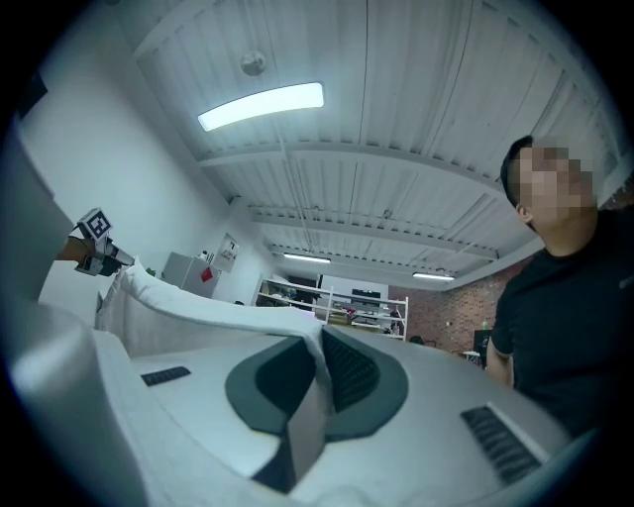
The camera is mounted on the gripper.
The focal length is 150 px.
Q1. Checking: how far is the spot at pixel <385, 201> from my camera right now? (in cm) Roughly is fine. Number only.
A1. 195

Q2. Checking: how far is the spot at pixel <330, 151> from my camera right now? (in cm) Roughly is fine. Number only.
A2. 128

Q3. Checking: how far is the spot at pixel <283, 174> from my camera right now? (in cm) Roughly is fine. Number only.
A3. 189

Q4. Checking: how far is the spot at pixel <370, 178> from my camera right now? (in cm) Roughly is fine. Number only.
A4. 167

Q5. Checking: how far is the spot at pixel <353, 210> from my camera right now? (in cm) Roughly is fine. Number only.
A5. 229

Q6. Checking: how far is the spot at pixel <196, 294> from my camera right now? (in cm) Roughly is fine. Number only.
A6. 140

